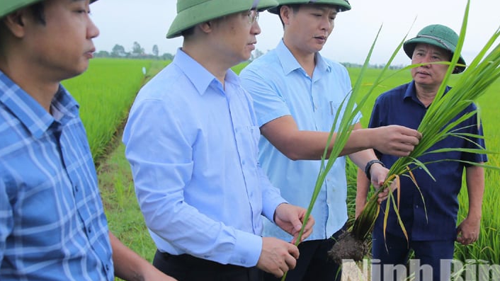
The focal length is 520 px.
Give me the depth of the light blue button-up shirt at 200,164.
About 144.2cm.
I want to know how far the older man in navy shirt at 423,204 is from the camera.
About 219.6cm.
